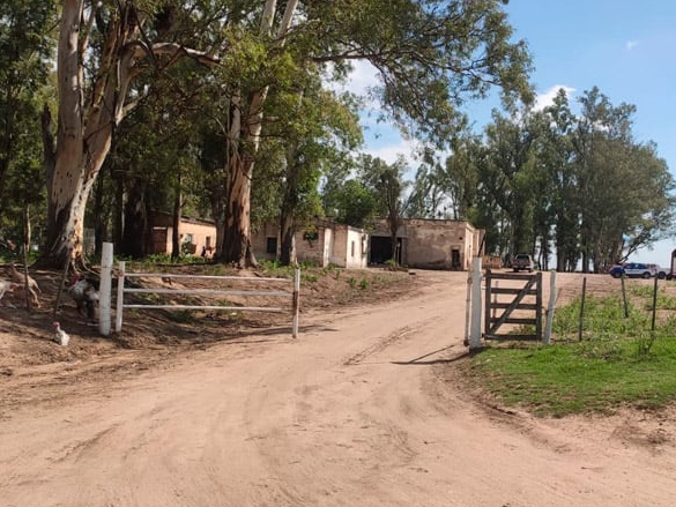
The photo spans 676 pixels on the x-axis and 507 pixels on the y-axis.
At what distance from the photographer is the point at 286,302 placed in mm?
20549

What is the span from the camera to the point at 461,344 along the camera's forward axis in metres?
12.9

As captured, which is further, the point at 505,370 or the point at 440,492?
the point at 505,370

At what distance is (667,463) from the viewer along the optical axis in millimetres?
5605

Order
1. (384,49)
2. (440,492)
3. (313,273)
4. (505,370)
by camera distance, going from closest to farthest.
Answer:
1. (440,492)
2. (505,370)
3. (384,49)
4. (313,273)

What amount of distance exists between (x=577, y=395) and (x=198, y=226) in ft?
137

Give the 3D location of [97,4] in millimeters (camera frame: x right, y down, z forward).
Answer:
(-6042, -6286, 16245)

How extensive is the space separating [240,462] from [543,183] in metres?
70.9

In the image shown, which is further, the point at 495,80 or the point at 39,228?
the point at 39,228

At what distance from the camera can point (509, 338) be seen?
11766 mm

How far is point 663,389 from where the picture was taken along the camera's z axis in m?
7.49

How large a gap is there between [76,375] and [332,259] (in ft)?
126

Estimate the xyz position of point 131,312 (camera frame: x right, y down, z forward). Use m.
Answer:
(-4.61, 1.32, 14.37)

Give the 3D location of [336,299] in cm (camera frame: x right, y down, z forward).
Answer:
(-3, 172, 2358)

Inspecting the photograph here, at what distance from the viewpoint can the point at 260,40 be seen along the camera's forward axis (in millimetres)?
15462

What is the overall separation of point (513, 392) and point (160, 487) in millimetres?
5044

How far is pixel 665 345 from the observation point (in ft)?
33.1

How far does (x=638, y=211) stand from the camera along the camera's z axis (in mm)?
63140

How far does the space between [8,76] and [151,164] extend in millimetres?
8236

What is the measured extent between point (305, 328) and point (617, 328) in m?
7.06

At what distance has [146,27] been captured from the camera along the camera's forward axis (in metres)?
19.4

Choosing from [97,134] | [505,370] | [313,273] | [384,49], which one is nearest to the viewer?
[505,370]

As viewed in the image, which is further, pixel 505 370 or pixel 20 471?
pixel 505 370
